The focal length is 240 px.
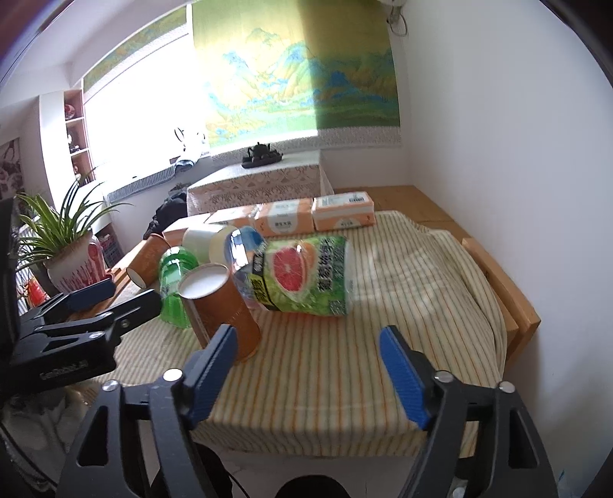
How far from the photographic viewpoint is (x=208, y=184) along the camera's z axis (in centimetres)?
111.0

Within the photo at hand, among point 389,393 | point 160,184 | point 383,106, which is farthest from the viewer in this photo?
point 160,184

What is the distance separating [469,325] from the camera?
8.31 inches

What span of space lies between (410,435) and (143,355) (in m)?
0.313

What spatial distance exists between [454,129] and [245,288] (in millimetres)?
1295

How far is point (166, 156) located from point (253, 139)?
1.428 m

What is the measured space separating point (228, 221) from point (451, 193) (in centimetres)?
121.9

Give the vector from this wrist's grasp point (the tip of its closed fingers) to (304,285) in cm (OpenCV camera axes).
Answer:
(-0.5, -1.8, 9.4)

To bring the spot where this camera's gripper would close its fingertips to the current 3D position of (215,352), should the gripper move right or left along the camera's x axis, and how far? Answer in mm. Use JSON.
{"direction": "left", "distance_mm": 39}

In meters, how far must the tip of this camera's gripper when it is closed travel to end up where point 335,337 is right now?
0.122

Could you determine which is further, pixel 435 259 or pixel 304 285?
pixel 435 259

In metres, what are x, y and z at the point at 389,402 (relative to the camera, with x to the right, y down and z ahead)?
(0.069, 0.117, 0.169)

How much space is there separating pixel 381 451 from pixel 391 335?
0.522ft

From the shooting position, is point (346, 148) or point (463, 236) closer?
point (463, 236)

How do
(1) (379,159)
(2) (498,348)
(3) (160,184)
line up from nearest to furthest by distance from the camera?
(2) (498,348) → (1) (379,159) → (3) (160,184)

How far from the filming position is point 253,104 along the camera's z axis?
1.437 meters

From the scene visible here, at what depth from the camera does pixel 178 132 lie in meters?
2.102

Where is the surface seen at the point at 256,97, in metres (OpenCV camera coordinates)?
(-0.384, -1.250, 1.402)

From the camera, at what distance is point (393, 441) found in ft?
0.510

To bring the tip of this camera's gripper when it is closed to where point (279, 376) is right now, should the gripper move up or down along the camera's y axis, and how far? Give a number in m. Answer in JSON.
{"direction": "down", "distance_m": 0.069}

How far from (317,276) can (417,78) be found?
66.37 inches

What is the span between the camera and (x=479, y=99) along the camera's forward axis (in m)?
0.621

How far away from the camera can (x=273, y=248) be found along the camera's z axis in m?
0.251

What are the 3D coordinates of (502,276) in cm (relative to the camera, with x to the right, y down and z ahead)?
(32.7, 1.8, 29.8)

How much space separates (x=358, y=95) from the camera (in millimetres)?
1359

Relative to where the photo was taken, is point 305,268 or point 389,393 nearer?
point 389,393

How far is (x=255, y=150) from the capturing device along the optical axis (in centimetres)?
124.3
